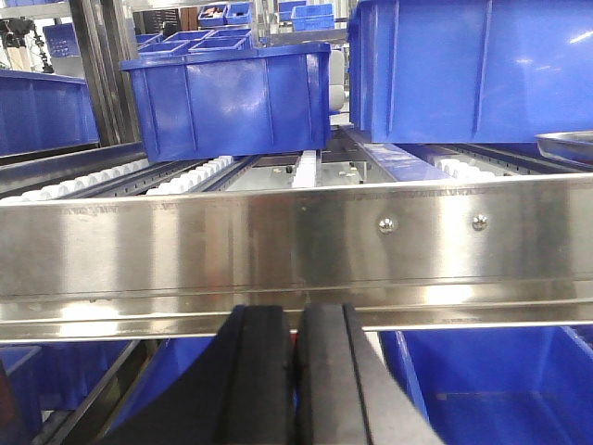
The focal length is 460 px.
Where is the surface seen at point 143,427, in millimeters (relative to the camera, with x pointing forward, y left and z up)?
(66, 20, -32)

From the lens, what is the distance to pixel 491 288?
284mm

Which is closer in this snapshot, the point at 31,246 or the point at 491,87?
the point at 31,246

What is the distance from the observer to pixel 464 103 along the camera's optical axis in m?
0.524

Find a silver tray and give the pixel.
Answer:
[567, 145]

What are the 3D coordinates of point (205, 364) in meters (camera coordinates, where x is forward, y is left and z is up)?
(0.083, 0.014, -0.030)

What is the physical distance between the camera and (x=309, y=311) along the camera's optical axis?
0.100 meters

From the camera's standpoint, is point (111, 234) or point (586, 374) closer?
point (111, 234)

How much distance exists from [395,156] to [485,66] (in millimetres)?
141

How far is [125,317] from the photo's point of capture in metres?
0.301

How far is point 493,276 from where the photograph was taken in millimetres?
282

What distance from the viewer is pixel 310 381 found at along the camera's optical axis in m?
0.078

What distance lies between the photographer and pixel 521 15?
19.05 inches

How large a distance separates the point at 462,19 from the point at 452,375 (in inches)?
28.11

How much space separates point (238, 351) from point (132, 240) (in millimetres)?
221

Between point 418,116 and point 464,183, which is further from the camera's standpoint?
point 418,116

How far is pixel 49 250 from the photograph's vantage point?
0.297 metres

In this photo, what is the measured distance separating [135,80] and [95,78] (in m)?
0.188
